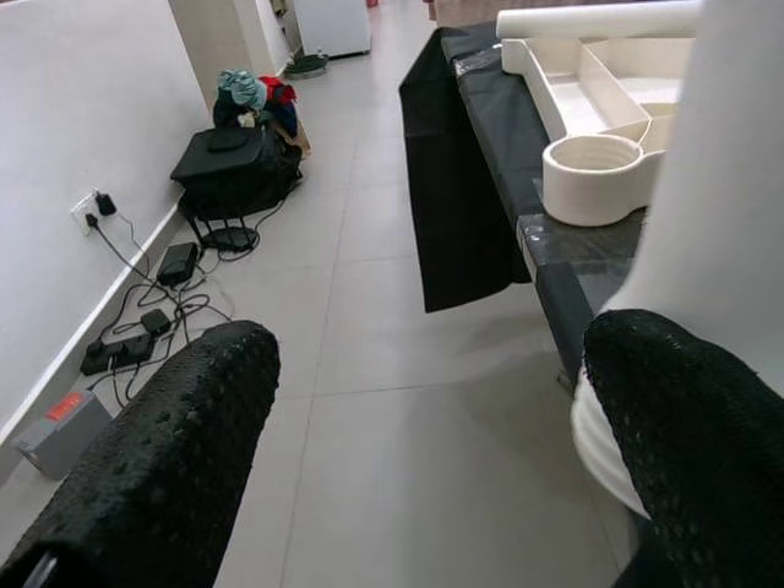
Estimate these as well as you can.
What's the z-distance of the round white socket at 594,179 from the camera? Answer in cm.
~33.9cm
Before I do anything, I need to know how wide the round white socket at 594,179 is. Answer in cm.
~6.3cm
